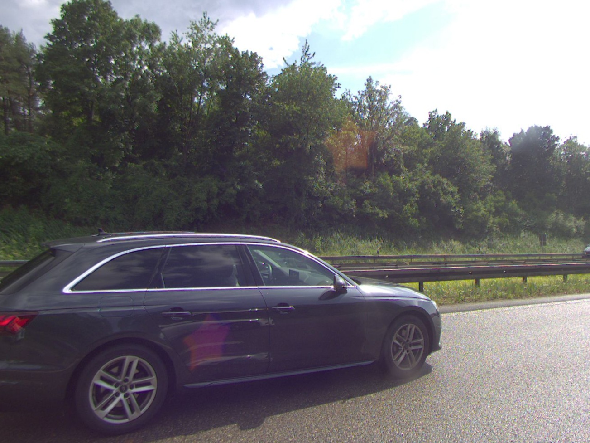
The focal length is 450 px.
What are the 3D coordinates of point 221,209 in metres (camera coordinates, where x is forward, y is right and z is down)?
(36.97, -6.11, -0.94)

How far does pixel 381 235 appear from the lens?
4262cm

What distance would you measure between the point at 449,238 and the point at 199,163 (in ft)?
86.9

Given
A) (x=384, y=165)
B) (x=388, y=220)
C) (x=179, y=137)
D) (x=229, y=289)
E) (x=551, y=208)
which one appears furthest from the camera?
(x=551, y=208)

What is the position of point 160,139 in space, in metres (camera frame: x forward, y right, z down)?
(42.11, -12.68, -7.32)

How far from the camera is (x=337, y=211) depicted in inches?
1692

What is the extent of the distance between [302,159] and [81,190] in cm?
1758

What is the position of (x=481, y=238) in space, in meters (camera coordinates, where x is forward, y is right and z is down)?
(48.96, 20.58, 1.77)

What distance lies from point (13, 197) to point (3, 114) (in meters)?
19.2

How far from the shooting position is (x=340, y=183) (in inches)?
1689

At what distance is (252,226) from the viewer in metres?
37.2

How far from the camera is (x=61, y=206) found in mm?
31455

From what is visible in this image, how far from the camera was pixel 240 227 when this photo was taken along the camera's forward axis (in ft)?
120

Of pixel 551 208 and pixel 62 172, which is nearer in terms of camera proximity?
pixel 62 172

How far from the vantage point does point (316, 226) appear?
133ft

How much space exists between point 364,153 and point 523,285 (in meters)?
38.9

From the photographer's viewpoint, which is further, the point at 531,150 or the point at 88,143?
the point at 531,150

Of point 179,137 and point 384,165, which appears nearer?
point 179,137

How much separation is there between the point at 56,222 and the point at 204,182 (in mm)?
10480

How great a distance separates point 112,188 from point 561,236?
175 ft

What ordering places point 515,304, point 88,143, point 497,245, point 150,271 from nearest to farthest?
point 150,271, point 515,304, point 88,143, point 497,245

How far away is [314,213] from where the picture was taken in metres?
40.3

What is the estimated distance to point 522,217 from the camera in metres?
56.4
